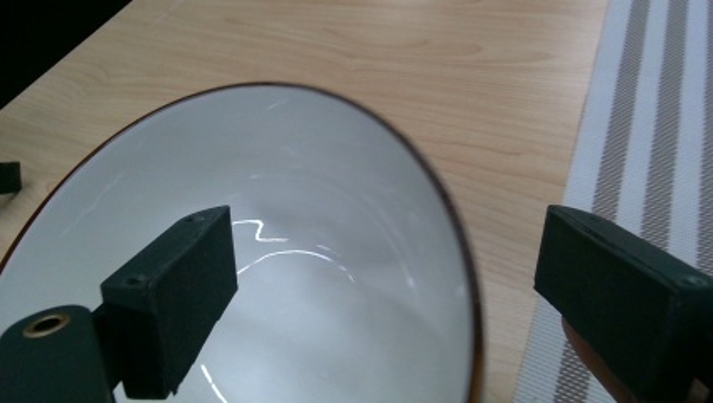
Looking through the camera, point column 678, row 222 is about 0.180 meters away.
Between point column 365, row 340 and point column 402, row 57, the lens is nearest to point column 365, row 340.
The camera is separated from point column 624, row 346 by 0.067 meters.
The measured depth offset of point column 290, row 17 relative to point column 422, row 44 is 0.061 meters.
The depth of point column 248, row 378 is 0.180 meters.
